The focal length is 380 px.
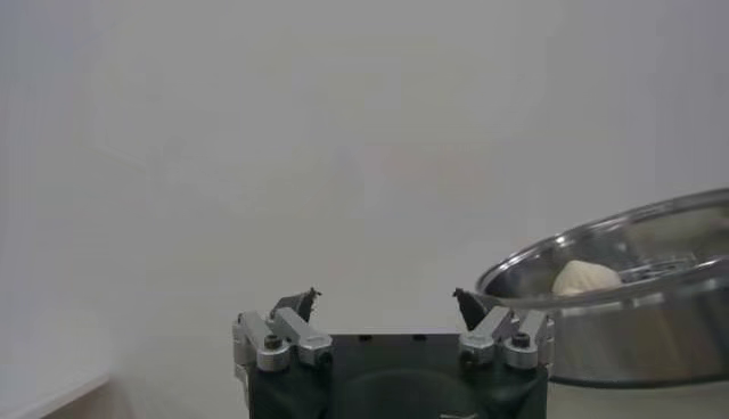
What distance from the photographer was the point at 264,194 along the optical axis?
65.1cm

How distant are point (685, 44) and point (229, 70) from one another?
773 millimetres

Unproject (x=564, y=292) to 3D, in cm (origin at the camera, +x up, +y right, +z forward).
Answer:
(-9.1, 22.4, 42.1)

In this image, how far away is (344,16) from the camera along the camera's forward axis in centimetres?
63.7

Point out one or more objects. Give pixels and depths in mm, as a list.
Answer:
- steamer (649,329): 246 mm

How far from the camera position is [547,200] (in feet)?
2.078

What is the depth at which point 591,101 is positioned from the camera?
628 mm

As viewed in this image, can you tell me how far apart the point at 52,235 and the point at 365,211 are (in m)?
0.561

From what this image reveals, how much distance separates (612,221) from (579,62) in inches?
12.25

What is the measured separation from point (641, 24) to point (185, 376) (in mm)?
996

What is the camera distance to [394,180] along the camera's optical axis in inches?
25.26

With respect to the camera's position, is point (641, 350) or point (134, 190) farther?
point (134, 190)

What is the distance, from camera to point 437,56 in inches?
24.95

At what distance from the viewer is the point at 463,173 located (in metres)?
0.637

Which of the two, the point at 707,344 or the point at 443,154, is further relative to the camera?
the point at 443,154

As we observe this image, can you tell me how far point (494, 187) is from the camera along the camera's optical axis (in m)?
0.635

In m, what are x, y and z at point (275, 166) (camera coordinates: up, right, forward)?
(0.077, -0.158, 0.648)
